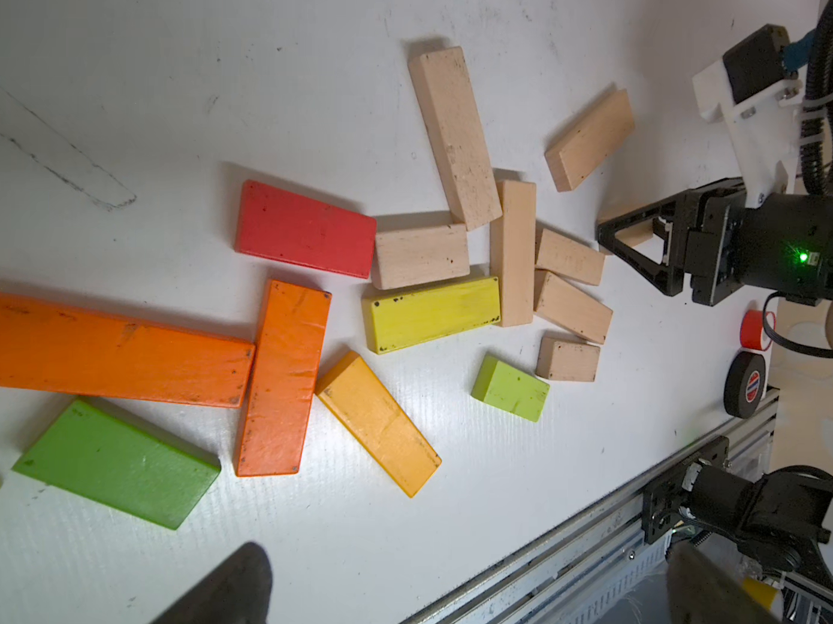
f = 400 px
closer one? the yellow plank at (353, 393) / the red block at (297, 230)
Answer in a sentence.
Between the yellow plank at (353, 393) and the red block at (297, 230), the one more in the foreground is the red block.

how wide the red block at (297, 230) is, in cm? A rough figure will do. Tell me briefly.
Width-wise, the red block at (297, 230) comes in at 3 cm.

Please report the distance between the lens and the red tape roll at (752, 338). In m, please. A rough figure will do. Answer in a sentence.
In this image, the depth of the red tape roll at (752, 338) is roughly 0.53 m.

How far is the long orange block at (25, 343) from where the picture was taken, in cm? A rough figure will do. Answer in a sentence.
The distance from the camera to the long orange block at (25, 343) is 14 cm.

